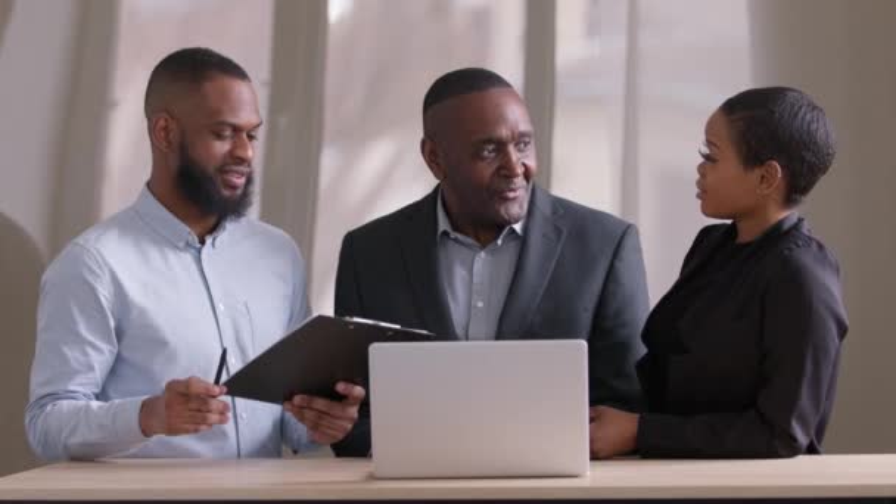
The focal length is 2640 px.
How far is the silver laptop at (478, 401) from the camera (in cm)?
409.4
